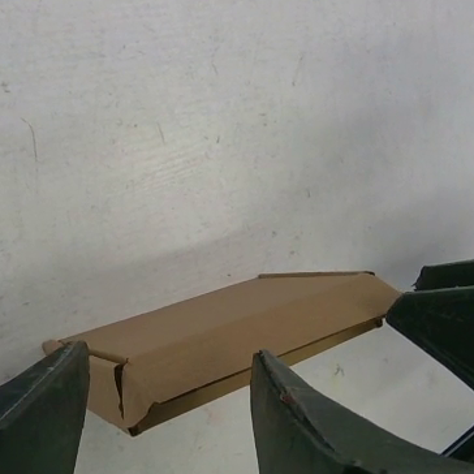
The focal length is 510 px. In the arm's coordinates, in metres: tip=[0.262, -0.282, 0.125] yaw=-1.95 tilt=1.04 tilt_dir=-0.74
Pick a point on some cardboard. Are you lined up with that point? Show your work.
Cardboard: at (166, 361)
Going straight down, the gripper lands at: (95, 348)
Error right in the image ~ 0.017 m
Error up in the image ~ -0.004 m
Image right, in the arm's axes = (cos(yaw), sin(yaw)) = (cos(-1.95), sin(-1.95)) = (-0.370, -0.929)
Image up, in the arm's axes = (-sin(yaw), cos(yaw)) = (0.929, -0.370)
Move = error right * image right + error up * image up = 0.017 * (-0.370, -0.929) + (-0.004) * (0.929, -0.370) = (-0.010, -0.014) m
New position = tip + move = (0.262, -0.282) + (-0.010, -0.014) = (0.252, -0.296) m
Distance to move = sqrt((-0.010)**2 + (-0.014)**2) = 0.017 m
Lined up (within 0.02 m)? 0.017 < 0.02, so yes
